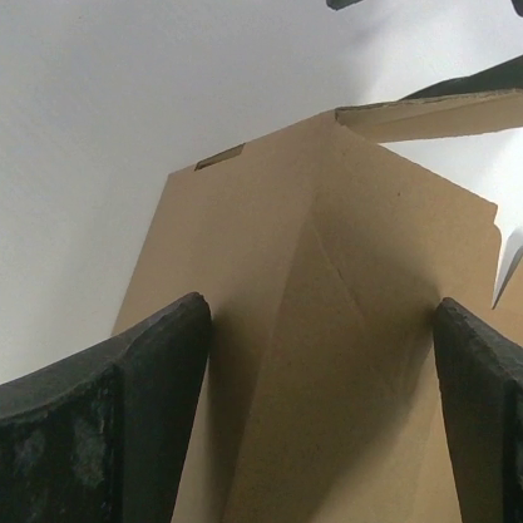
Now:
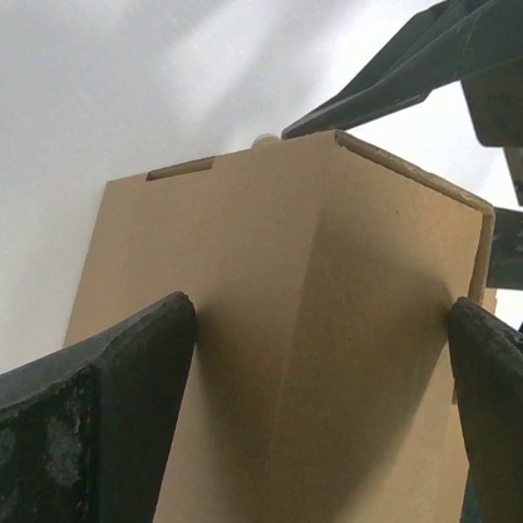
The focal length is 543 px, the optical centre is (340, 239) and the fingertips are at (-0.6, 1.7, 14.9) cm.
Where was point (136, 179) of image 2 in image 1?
[188, 170]
